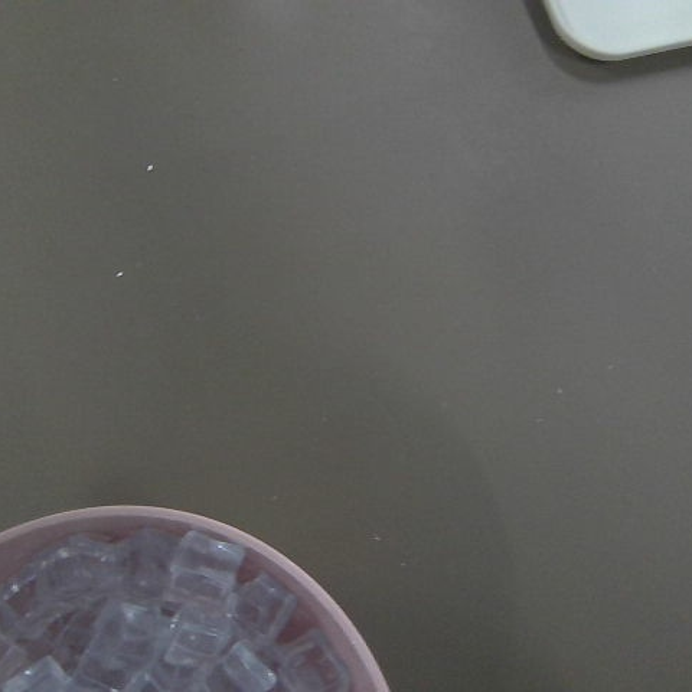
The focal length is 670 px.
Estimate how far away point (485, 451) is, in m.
0.348
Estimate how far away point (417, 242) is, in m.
0.374
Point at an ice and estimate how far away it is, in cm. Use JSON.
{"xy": [203, 568], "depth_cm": 25.8}
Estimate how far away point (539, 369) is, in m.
0.361
